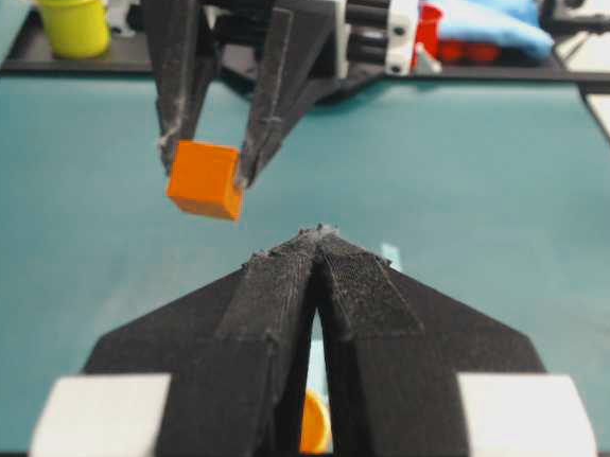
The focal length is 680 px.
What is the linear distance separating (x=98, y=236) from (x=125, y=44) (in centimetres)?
33.3

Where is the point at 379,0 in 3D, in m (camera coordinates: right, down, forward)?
(0.027, -0.083, 0.246)

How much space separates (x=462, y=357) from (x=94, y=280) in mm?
459

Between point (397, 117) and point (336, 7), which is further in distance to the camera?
point (397, 117)

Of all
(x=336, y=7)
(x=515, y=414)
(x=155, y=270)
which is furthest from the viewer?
(x=155, y=270)

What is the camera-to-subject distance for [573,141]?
2.110 feet

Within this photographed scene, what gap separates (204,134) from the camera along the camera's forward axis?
0.630 m

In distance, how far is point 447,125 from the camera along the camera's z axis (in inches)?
25.97

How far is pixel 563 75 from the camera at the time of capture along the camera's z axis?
0.735 meters

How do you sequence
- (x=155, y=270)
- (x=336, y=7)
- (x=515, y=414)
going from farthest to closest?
(x=155, y=270), (x=336, y=7), (x=515, y=414)

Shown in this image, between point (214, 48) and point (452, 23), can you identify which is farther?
point (452, 23)

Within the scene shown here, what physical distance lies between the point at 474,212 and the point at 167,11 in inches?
15.04

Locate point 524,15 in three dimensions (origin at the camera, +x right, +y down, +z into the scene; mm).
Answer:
(284, -276, 870)

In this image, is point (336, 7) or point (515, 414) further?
point (336, 7)

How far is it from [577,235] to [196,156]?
41.2cm

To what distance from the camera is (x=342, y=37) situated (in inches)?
9.67

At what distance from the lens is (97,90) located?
27.33 inches

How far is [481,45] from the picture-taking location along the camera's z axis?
78.0cm

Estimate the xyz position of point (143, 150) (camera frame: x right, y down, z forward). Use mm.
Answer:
(-147, -72, 614)

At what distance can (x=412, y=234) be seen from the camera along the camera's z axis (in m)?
0.533

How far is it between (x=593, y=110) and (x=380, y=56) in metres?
0.512

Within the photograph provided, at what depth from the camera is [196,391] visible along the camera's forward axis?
0.183 feet

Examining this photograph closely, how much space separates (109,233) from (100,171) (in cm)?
8.7
